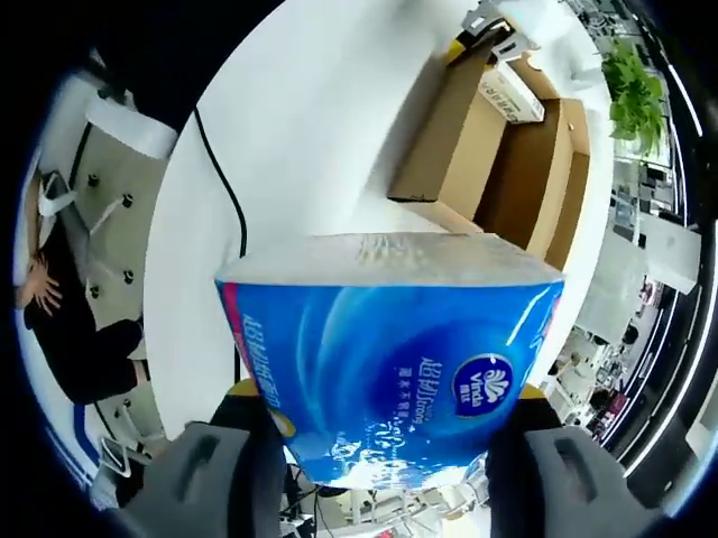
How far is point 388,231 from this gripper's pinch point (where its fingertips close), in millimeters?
174

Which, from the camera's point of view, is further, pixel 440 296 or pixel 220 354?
pixel 220 354

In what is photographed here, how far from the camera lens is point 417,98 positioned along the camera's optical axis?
0.226 m

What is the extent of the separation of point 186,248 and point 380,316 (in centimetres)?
23.9

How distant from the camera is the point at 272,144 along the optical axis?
0.624 ft

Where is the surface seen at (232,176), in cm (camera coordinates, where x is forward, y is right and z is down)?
(18.5, -13.8, -9.3)

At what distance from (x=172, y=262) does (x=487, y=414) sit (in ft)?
0.929

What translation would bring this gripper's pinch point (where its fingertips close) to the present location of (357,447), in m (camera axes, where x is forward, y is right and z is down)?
(-0.059, -0.018, 0.008)

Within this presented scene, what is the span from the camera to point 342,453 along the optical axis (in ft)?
0.233

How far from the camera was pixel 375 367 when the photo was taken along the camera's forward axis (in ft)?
0.179

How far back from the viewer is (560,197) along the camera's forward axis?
0.291m

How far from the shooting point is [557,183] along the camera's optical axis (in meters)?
0.255

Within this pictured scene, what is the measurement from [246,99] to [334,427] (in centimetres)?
27.1

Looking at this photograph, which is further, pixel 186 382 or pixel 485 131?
pixel 485 131

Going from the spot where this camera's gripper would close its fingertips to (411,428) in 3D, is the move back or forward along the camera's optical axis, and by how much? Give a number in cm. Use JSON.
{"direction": "back", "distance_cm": 6.5}

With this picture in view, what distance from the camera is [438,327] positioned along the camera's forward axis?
5.0 centimetres

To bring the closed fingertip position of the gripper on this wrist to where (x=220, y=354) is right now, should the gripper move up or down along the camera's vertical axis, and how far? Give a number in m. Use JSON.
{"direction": "down", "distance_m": 0.044}

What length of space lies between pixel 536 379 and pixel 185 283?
3.304ft

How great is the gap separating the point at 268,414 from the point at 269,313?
0.166ft

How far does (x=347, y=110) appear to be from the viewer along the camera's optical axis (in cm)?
20.6

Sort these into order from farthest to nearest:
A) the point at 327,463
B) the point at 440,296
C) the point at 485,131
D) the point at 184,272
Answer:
the point at 485,131 > the point at 184,272 > the point at 327,463 > the point at 440,296

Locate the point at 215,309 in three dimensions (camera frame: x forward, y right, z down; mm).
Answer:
(214, -175, 41)

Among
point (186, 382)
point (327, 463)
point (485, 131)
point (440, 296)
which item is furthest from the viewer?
point (485, 131)

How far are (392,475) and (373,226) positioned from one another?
23.1 centimetres

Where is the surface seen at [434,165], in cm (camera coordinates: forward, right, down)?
(19.0, 5.2, -9.5)

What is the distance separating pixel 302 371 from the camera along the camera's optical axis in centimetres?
5.7

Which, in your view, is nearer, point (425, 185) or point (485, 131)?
point (425, 185)
